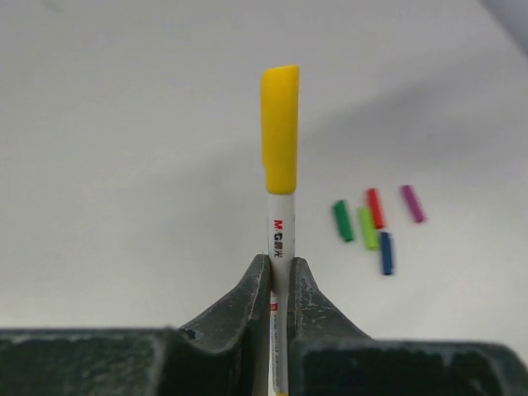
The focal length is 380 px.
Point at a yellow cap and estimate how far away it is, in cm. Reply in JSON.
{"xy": [280, 81], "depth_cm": 11.8}
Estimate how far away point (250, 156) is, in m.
0.388
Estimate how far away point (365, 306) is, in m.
0.347
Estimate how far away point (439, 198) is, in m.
0.423
